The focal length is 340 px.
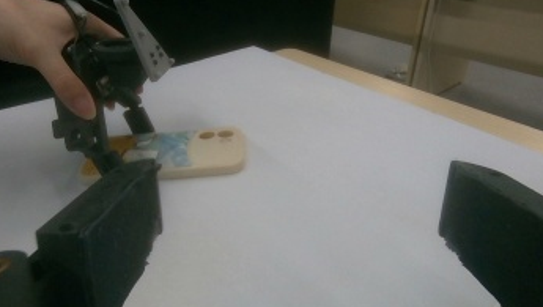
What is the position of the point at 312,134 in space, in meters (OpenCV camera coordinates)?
(0.049, -0.023, 0.409)

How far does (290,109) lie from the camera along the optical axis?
1.526 feet

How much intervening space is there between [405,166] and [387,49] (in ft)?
7.758

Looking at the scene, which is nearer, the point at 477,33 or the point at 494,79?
the point at 477,33

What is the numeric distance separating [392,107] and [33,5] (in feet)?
1.336

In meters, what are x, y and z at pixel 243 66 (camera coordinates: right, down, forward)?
(-0.049, -0.151, 0.597)

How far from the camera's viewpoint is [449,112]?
48.8cm

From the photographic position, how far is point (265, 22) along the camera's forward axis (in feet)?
4.407

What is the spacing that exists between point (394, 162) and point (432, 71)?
5.436 feet

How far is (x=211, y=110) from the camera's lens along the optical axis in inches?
18.36

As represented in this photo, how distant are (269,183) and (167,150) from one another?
0.392ft

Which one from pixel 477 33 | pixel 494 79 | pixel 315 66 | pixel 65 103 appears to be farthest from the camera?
pixel 494 79

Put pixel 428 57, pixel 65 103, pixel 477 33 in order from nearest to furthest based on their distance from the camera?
pixel 65 103 → pixel 477 33 → pixel 428 57

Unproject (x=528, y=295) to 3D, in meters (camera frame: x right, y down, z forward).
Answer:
(0.052, 0.029, 0.069)

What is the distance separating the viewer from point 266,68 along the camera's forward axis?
59.0cm

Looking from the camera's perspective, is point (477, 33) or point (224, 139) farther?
point (477, 33)

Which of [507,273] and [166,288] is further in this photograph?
[166,288]

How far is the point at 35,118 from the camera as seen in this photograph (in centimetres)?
45.4

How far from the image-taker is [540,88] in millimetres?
2012

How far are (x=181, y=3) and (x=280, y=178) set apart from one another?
0.931 meters

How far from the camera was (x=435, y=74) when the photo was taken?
1833 millimetres

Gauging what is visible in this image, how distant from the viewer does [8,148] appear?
15.55 inches

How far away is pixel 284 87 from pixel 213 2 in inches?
30.83
